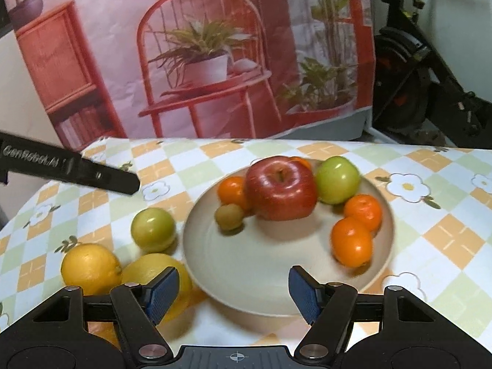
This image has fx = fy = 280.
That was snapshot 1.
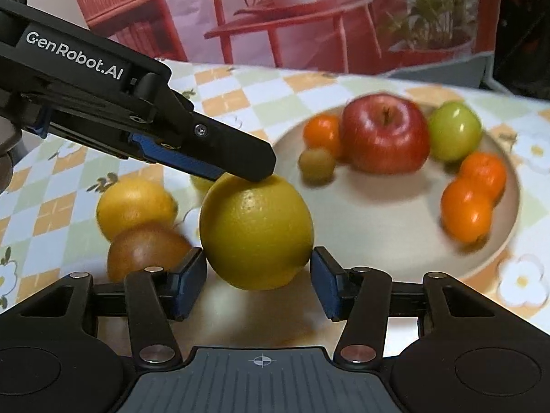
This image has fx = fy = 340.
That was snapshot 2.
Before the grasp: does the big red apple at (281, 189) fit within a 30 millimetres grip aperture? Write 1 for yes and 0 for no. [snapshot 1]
0
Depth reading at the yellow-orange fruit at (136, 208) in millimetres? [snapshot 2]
Estimated at 235 millimetres.
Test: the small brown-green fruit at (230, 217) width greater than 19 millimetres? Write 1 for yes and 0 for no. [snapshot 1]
1
